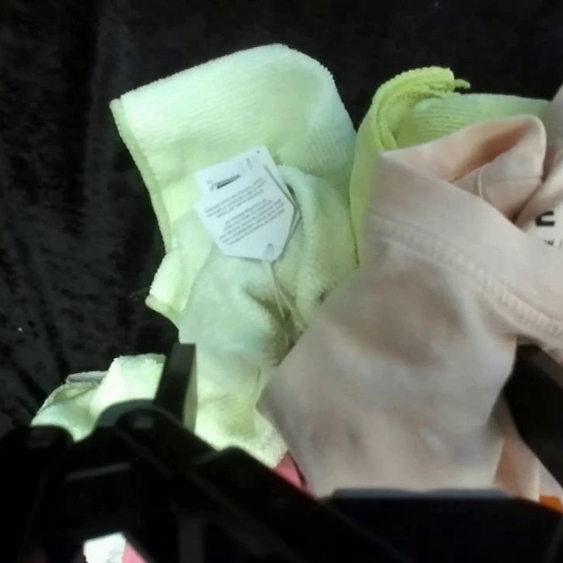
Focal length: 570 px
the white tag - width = 38 mm
